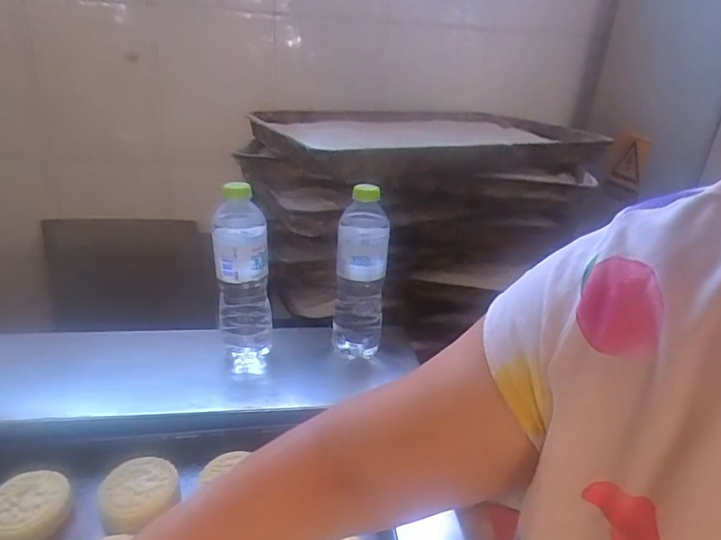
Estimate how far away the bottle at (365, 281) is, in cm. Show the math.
Endpoints: (367, 184), (353, 357)
Real span ~ 22.4 cm
Span in the image = sqrt((367 - 353)**2 + (357 - 184)**2) = 174 px
Focal length ~ 510 px
Depth = focal length * real span / span in the image = 510 * 22.4 / 174 = 65.7 cm
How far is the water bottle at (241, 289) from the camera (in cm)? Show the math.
Endpoints: (235, 181), (248, 373)
Real span ~ 23.5 cm
Span in the image = sqrt((248 - 235)**2 + (373 - 181)**2) = 192 px
Depth = focal length * real span / span in the image = 510 * 23.5 / 192 = 62.4 cm
